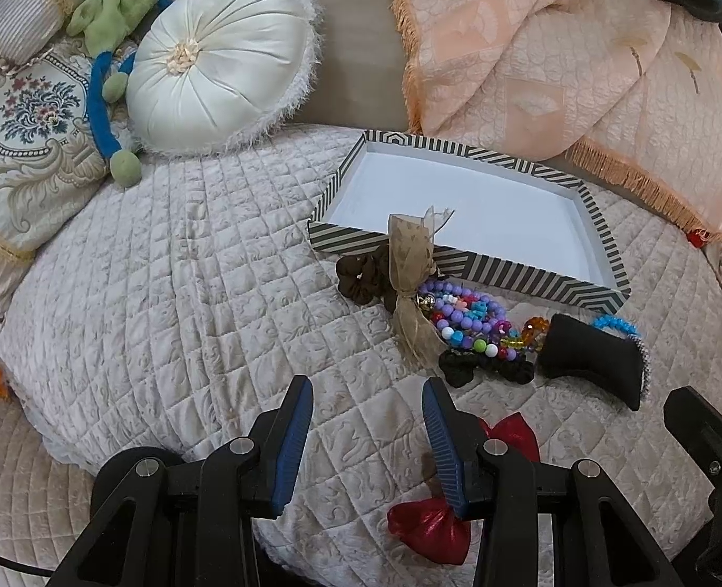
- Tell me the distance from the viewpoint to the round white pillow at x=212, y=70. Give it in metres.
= 0.381
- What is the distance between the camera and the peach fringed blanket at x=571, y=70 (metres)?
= 0.341
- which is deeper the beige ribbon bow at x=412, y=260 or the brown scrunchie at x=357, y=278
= brown scrunchie
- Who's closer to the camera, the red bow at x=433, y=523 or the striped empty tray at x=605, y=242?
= red bow
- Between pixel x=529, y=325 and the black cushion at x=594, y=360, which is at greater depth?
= pixel x=529, y=325
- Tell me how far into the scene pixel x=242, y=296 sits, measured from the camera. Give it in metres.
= 0.276
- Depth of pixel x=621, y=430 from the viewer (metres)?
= 0.186
